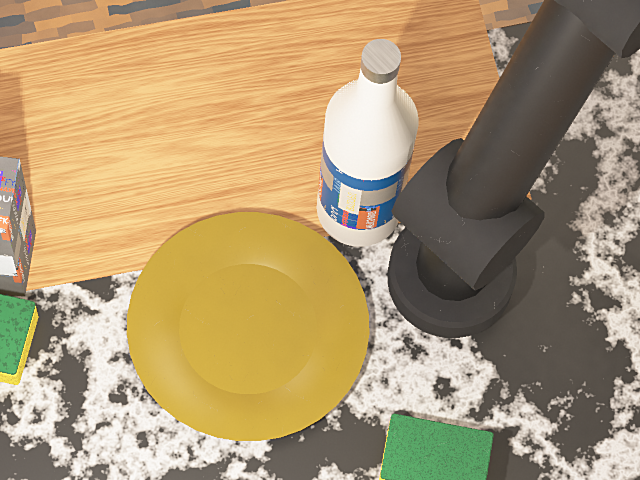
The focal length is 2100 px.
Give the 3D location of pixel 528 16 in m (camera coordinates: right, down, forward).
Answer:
(0.269, -0.289, 2.705)

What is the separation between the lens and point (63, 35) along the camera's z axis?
105.06 inches

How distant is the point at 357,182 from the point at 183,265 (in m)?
0.198

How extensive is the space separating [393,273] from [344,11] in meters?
0.277

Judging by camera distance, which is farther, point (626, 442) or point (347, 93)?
point (626, 442)

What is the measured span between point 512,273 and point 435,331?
0.084 meters

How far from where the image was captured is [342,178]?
1737mm

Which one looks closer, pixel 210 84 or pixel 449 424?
pixel 449 424

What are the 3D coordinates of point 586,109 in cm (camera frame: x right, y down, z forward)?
(24.4, -12.0, 192.1)

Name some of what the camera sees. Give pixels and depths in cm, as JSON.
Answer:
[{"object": "bottle", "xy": [366, 150], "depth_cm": 168.1}]

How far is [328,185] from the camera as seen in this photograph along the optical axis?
5.828 feet

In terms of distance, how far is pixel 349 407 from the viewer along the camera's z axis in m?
1.808

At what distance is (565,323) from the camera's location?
6.050 feet

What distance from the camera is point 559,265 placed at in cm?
186.4

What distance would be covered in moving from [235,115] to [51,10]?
84.0 centimetres

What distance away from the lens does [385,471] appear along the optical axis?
175.5 cm

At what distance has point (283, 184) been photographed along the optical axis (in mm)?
1882

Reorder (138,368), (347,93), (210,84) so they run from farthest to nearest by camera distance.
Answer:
(210,84) > (138,368) > (347,93)
